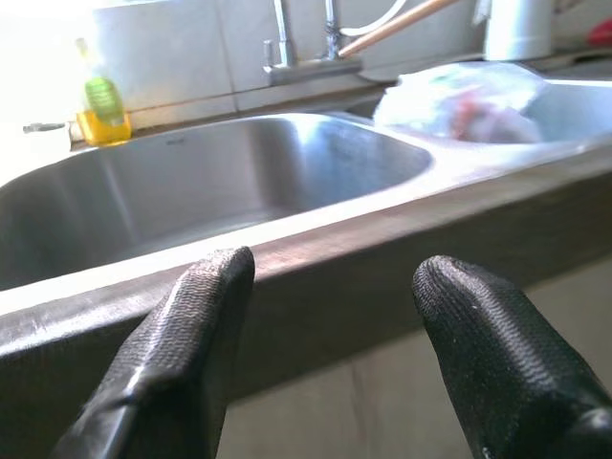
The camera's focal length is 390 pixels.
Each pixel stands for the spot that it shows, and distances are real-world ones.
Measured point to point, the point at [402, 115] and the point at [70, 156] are 473 millimeters apart.
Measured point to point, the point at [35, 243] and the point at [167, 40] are 375 millimeters apart.
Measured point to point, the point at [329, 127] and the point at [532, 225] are 384 millimeters apart.
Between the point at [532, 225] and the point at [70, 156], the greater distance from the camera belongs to the point at [70, 156].
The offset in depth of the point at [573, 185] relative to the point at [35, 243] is -239 millimeters.
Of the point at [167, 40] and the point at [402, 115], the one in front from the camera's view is the point at [402, 115].
